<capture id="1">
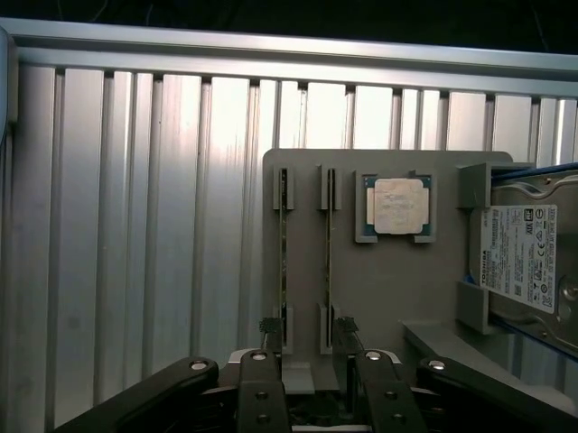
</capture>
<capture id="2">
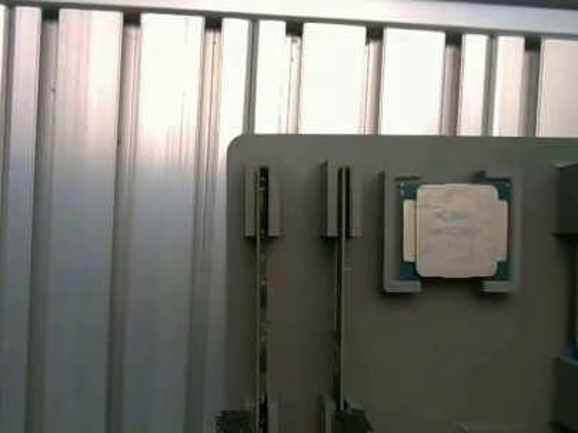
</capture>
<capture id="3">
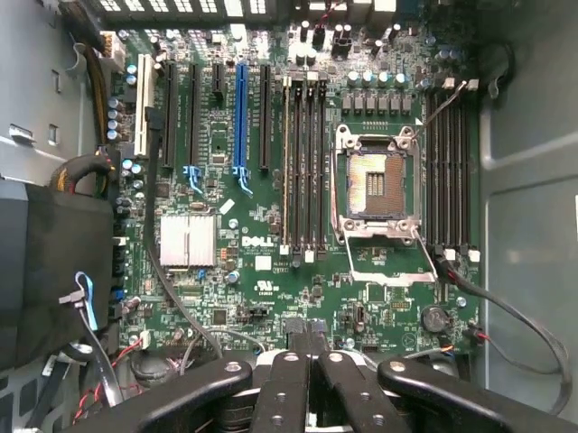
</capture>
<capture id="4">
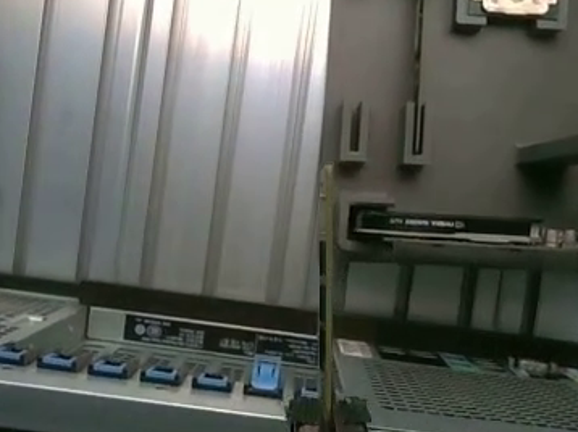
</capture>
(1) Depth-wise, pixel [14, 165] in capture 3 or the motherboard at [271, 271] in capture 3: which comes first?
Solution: That's pixel [14, 165] in capture 3.
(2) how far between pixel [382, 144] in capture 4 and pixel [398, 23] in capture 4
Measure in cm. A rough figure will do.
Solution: It's about 7 centimeters.
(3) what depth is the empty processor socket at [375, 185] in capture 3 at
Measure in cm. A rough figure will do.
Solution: Approximately 30 centimeters.
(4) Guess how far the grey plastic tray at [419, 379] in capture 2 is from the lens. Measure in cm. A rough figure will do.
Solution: Approximately 27 centimeters.
